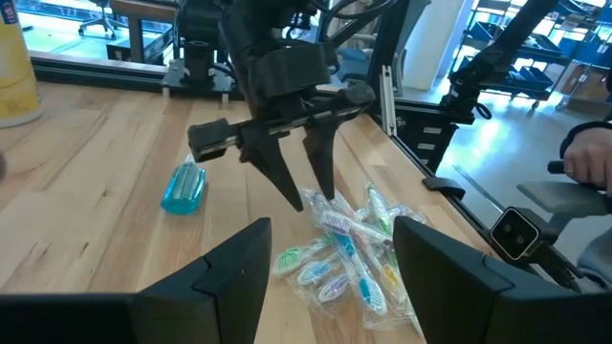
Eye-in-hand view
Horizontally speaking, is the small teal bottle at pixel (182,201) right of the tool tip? Nope.
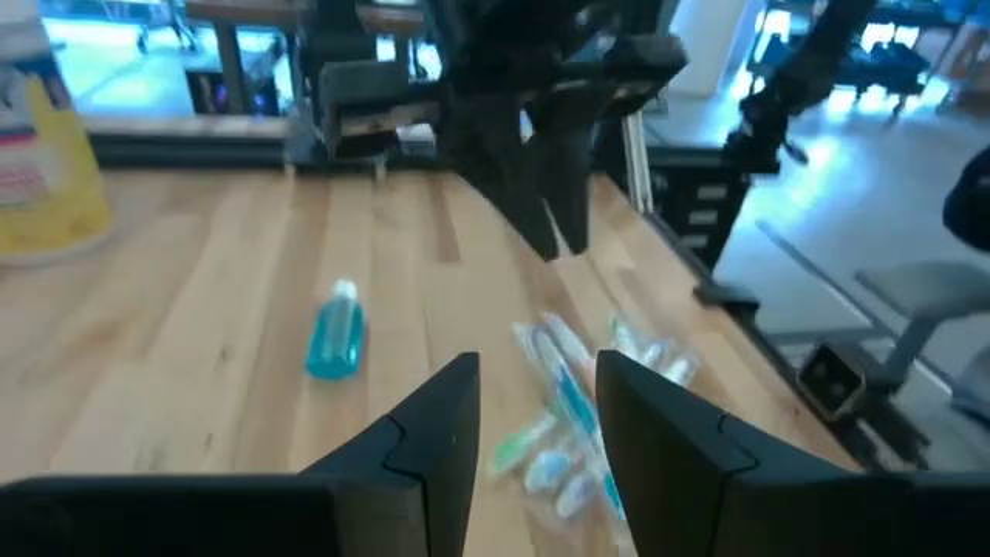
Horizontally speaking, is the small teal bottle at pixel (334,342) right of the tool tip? Nope.
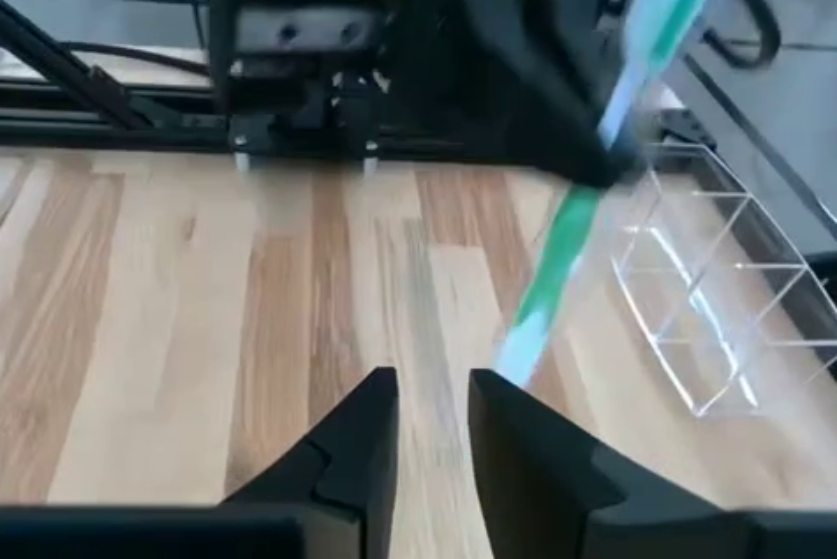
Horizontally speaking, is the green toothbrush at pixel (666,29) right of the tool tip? Yep.
